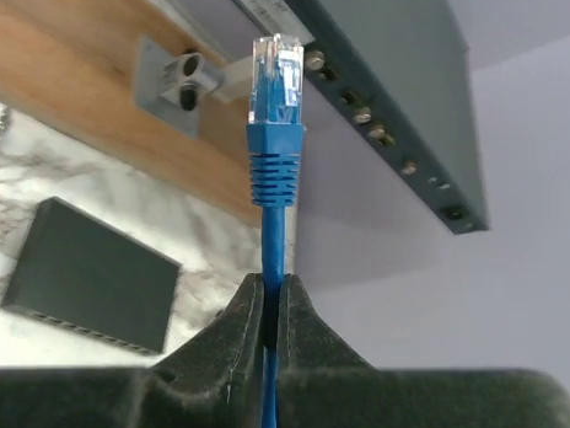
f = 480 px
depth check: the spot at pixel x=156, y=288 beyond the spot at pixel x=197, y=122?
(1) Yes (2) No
(2) No

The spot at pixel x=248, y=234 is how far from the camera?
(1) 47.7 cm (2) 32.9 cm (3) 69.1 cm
(3) 69.1 cm

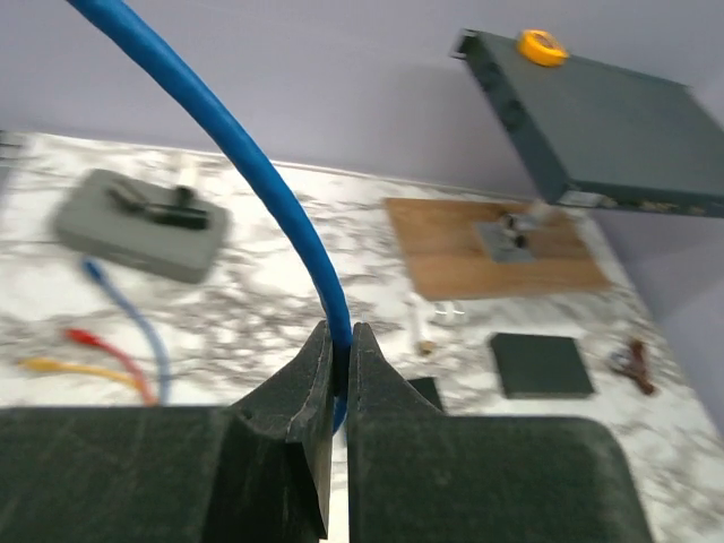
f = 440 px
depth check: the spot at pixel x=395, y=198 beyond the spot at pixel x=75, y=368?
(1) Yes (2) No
(1) Yes

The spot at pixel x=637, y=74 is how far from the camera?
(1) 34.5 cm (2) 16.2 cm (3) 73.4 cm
(3) 73.4 cm

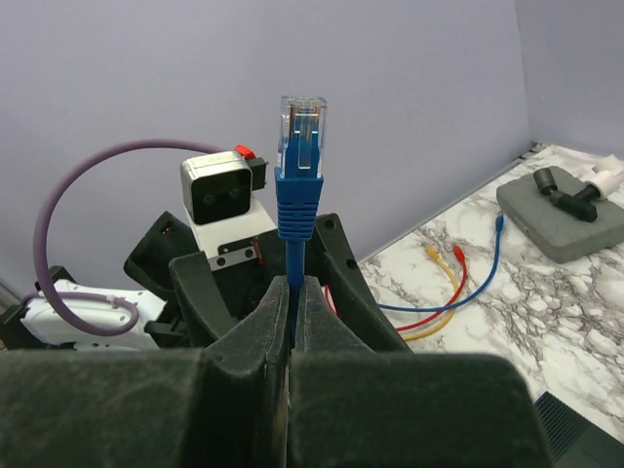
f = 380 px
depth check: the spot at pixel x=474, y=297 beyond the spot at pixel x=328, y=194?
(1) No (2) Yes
(1) No

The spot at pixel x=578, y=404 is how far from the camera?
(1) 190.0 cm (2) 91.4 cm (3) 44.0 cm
(3) 44.0 cm

